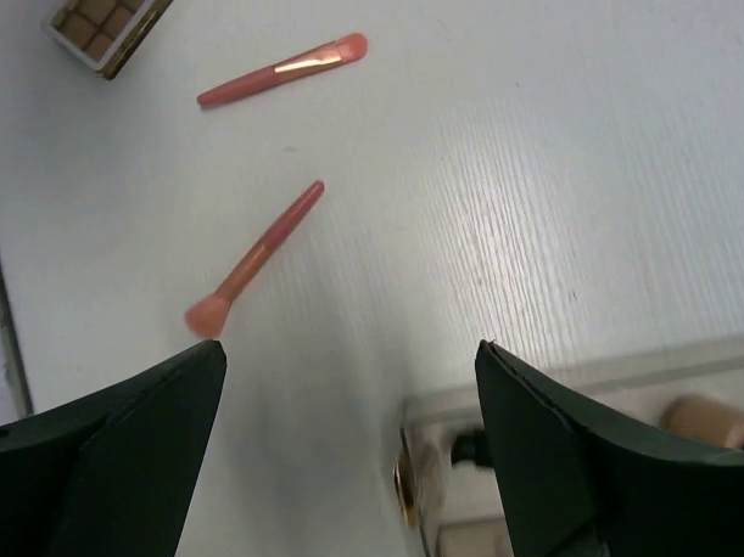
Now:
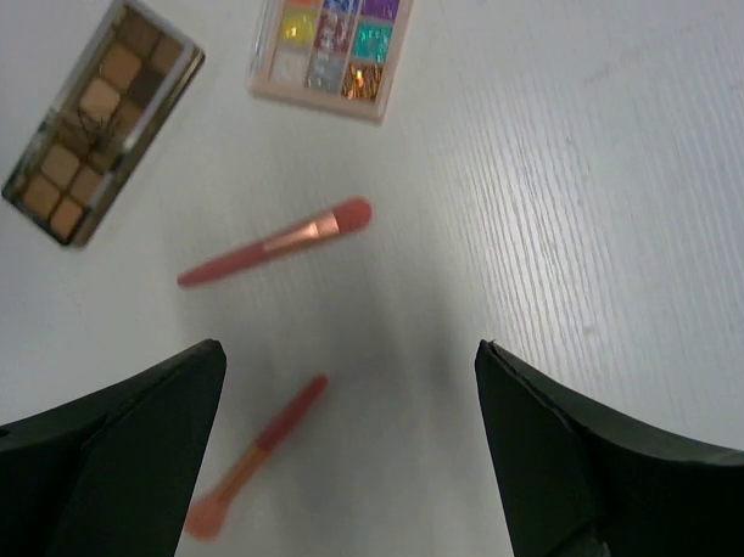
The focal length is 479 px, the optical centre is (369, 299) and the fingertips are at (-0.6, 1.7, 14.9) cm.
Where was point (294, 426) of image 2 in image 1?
[294, 228]
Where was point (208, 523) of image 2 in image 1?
[211, 319]
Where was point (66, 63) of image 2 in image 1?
out of view
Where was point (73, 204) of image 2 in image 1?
[106, 39]
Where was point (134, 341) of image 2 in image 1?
[153, 162]
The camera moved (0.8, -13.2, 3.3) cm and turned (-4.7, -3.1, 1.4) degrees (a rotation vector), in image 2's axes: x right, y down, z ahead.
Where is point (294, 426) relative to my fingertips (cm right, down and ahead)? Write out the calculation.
Match in image 1: (294, 228)
Lens distortion: small
With the camera's turn undone = (294, 228) rotated by (4.7, 3.1, -1.4) degrees = (317, 189)
Parallax in y = 189 - 426 = -237 px
Pixels from centre = 189 - 299 = -110 px
Depth = (focal length · move down - pixels from centre · move ahead) / parallax = (479 · (-13.2) - (-110) · 3.3) / (-237) = (-6322.8 - (-363)) / (-237) = -5959.8 / (-237) = 25.1 cm
Right of the camera = (x - centre x) · depth / focal length = (294 - 369) · 25.1 / 479 = -3.9 cm
Down from the camera = (y - centre y) · depth / focal length = (426 - 299) · 25.1 / 479 = 6.7 cm
From the fingertips = (right, down, depth) - fingertips = (-3.9, 6.7, 25.1) - (-0.6, 1.7, 14.9) = (-3.3, 5.0, 10.2) cm
Between the fingers? no
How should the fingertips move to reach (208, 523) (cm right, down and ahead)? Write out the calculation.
Match in image 1: (211, 319)
Lens distortion: small
With the camera's turn undone = (211, 319) rotated by (4.7, 3.1, -1.4) degrees = (239, 283)
Parallax in y = 283 - 523 = -240 px
Pixels from centre = 283 - 299 = -16 px
Depth = (focal length · move down - pixels from centre · move ahead) / parallax = (479 · (-13.2) - (-16) · 3.3) / (-240) = (-6322.8 - (-52.8)) / (-240) = -6270 / (-240) = 26.1 cm
Right of the camera ≈ -8.9 cm
Down from the camera ≈ 12.4 cm
From the fingertips = (right, down, depth) - fingertips = (-8.9, 12.4, 26.1) - (-0.6, 1.7, 14.9) = (-8.3, 10.7, 11.2) cm
Between the fingers? no
